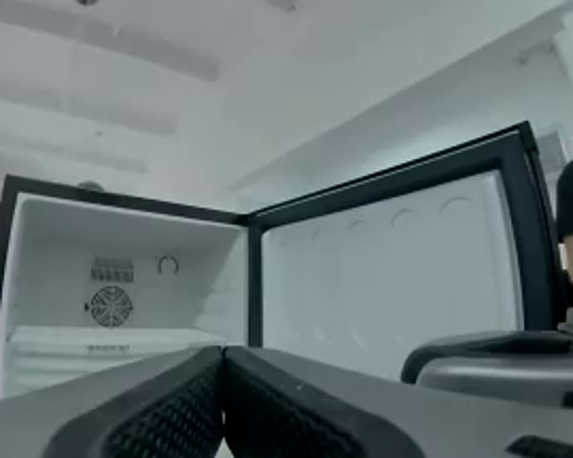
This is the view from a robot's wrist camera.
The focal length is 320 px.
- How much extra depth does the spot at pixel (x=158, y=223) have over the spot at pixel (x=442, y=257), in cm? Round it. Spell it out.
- Nineteen centimetres.
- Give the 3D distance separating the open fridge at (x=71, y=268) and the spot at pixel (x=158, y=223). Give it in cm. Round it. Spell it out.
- Twenty-three centimetres.
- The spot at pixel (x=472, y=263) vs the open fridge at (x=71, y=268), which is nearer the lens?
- The spot at pixel (x=472, y=263).
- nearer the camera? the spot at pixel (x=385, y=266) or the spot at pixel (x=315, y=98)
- The spot at pixel (x=385, y=266).
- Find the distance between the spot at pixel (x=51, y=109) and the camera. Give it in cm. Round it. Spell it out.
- Three hundred forty-four centimetres.
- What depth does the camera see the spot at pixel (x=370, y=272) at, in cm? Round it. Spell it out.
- Forty-three centimetres.
